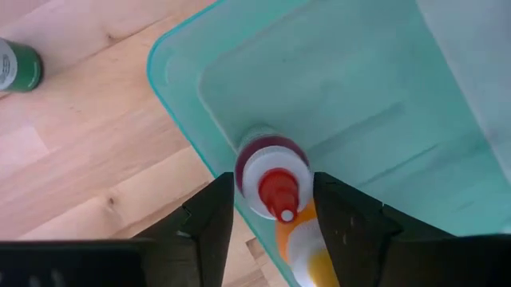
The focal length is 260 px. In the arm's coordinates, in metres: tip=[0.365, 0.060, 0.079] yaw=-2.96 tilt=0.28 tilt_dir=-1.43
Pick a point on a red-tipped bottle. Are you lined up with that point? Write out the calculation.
Red-tipped bottle: pixel (271, 179)
Going straight down, the gripper lands at: (278, 186)
Error right in the picture ≈ -0.004 m
Error up in the picture ≈ 0.006 m
Picture right, in the arm's axes = (cos(yaw), sin(yaw)) = (cos(-2.96), sin(-2.96)) = (-0.984, -0.181)
Picture up, in the arm's axes = (-sin(yaw), cos(yaw)) = (0.181, -0.984)
Move = error right · picture right + error up · picture up = -0.004 · (-0.984, -0.181) + 0.006 · (0.181, -0.984) = (0.005, -0.005) m
Goal = tip + move = (0.365, 0.060) + (0.005, -0.005) = (0.370, 0.055) m
Length of the move = √(0.005² + (-0.005)²) = 0.007 m
Lined up (within 0.02 m)? 0.007 < 0.02, so yes
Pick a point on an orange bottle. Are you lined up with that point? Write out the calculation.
Orange bottle: pixel (307, 247)
Going straight down, the gripper lands at: (278, 186)
Error right in the picture ≈ 0.012 m
Error up in the picture ≈ -0.024 m
Picture right, in the arm's axes = (cos(yaw), sin(yaw)) = (cos(-2.96), sin(-2.96)) = (-0.984, -0.181)
Picture up, in the arm's axes = (-sin(yaw), cos(yaw)) = (0.181, -0.984)
Move = error right · picture right + error up · picture up = 0.012 · (-0.984, -0.181) + (-0.024) · (0.181, -0.984) = (-0.016, 0.021) m
Goal = tip + move = (0.365, 0.060) + (-0.016, 0.021) = (0.349, 0.081) m
Length of the move = √((-0.016)² + 0.021²) = 0.026 m
Lined up (within 0.02 m)? 0.026 ≥ 0.02, so no
